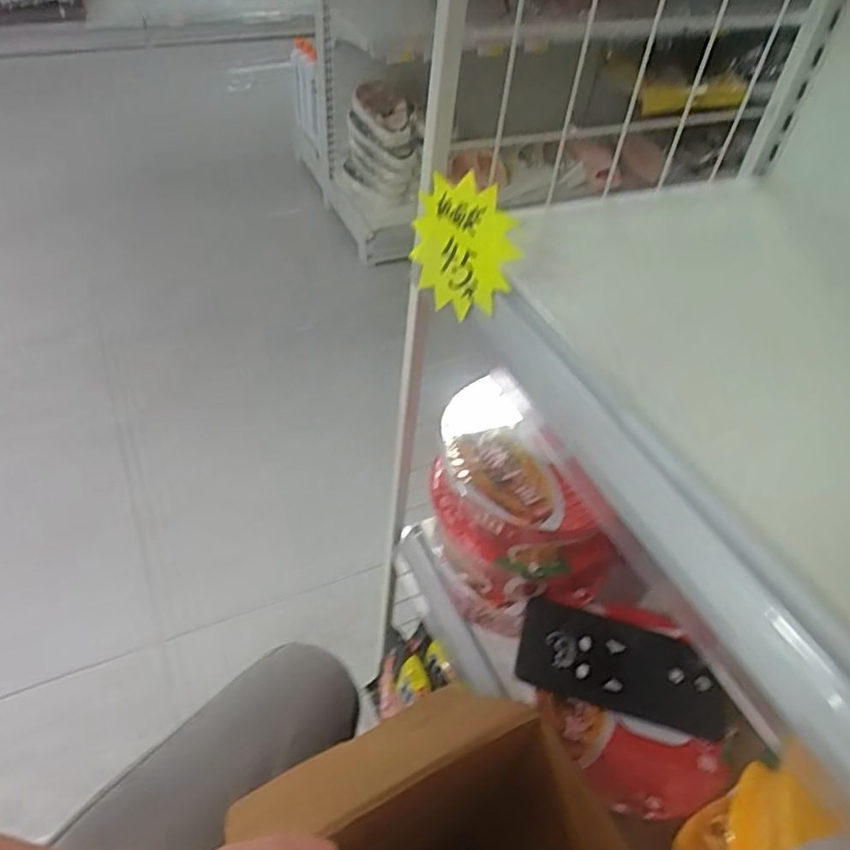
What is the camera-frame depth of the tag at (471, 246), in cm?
43.2
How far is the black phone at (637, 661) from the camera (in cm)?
54.0
